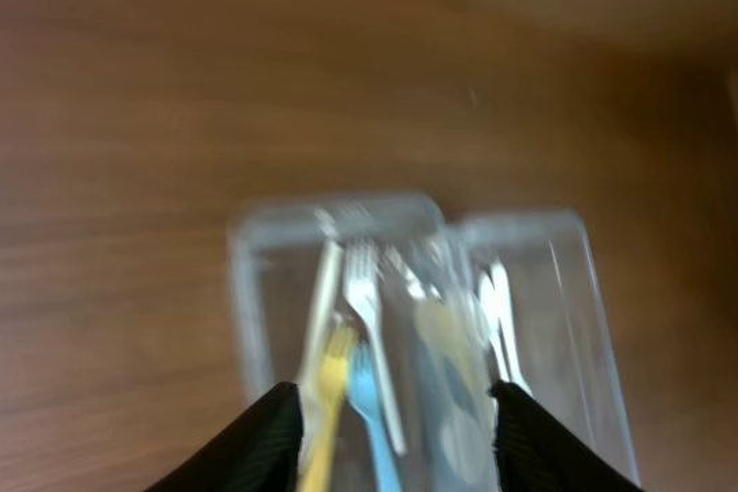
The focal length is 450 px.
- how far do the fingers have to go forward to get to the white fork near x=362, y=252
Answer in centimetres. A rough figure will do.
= 26
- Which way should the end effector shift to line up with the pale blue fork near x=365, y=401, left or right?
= left
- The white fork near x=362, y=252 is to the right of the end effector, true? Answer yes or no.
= no
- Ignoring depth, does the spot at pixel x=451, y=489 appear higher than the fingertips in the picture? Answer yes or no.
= no
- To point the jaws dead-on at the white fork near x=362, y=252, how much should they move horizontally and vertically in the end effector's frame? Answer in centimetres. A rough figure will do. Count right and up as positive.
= [-3, -9]
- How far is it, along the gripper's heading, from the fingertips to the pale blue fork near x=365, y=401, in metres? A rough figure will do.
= 0.19
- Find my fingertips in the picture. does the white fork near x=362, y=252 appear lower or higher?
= higher
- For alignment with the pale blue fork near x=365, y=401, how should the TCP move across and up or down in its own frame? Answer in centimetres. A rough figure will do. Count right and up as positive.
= [-3, -19]
